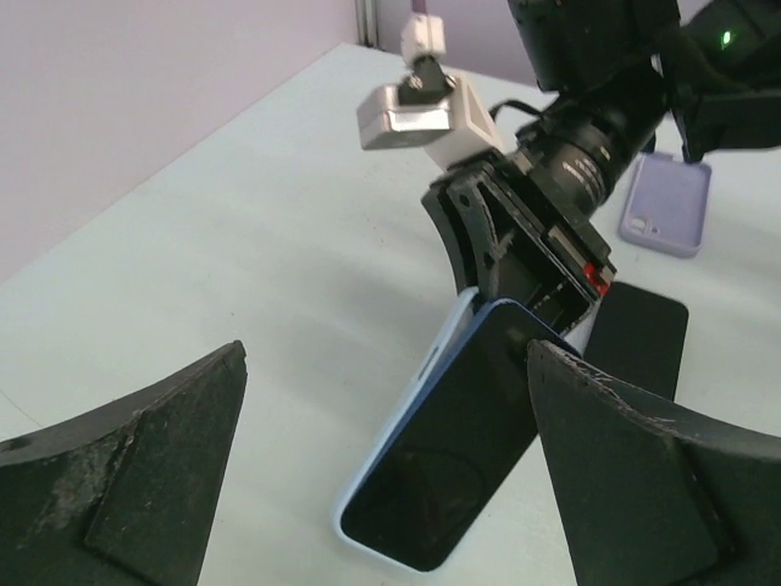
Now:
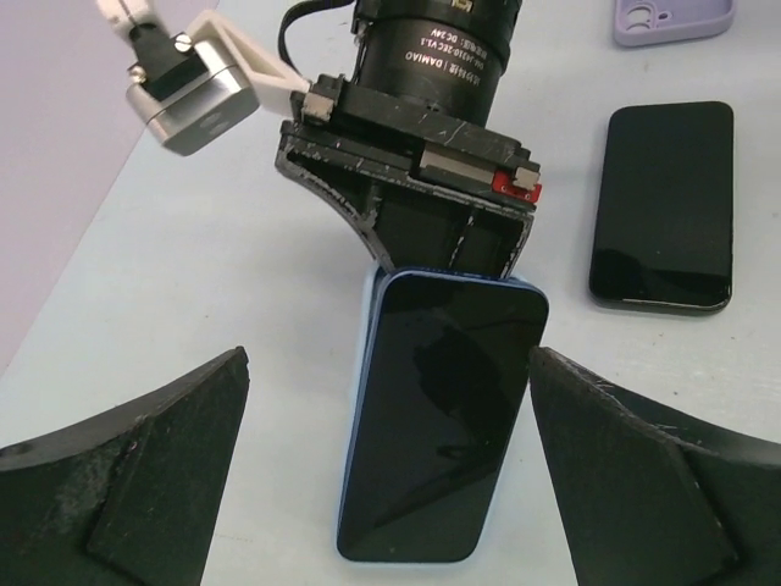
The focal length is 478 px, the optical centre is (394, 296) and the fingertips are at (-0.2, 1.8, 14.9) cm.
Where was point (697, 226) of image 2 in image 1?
[653, 381]
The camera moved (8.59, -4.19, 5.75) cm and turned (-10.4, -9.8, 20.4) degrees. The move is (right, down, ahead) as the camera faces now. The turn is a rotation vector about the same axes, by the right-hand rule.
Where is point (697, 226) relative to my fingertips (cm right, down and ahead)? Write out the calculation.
In image 1: (653, 381)
Lens distortion: small
Without the rotation = (653, 381) rotated by (10.4, 9.8, -20.4) degrees = (770, 177)
Parallax in x = 770 - 697 = 73 px
Pixels from centre = 770 - 394 = 376 px
Depth = (focal length * move right - pixels from centre * move ahead) / parallax = (478 * 8.59 - 376 * 5.75) / 73 = (4106.02 - 2162) / 73 = 1944.02 / 73 = 26.6 cm
Right of the camera ~ 17.0 cm
Down from the camera ~ -4.0 cm
Offset = (right, down, depth) - fingertips = (17.0, -4.0, 26.6) - (-0.2, 1.8, 14.9) = (17.2, -5.8, 11.7) cm
Between the fingers? no
